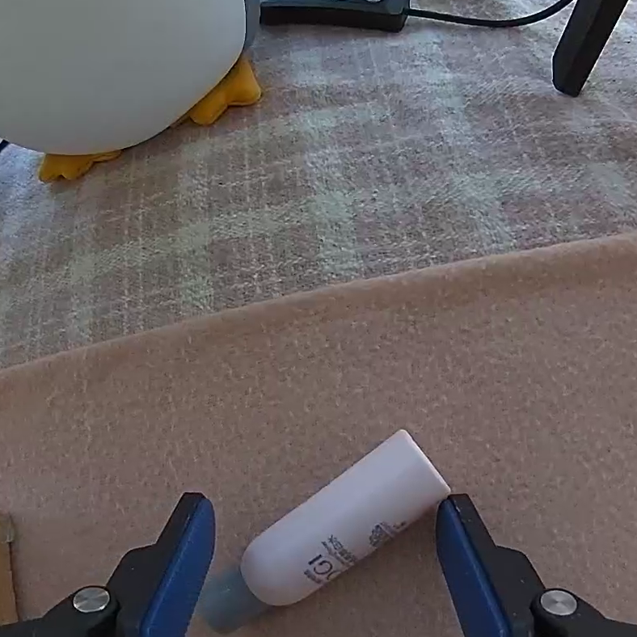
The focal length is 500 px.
Operator: Tell me if the white tube would slide into a 9 mm opening without touching the sides. Reply YES or NO.
Robot: NO
Operator: How far does the white tube lie from the point of view of this shot in mm?
Robot: 112 mm
